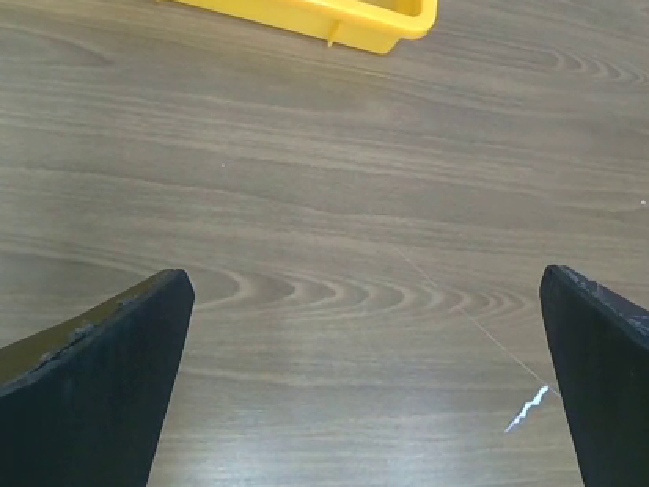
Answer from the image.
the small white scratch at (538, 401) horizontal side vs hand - right
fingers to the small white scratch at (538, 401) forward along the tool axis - 0.091 metres
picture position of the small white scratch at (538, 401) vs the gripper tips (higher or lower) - lower
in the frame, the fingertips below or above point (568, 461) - above
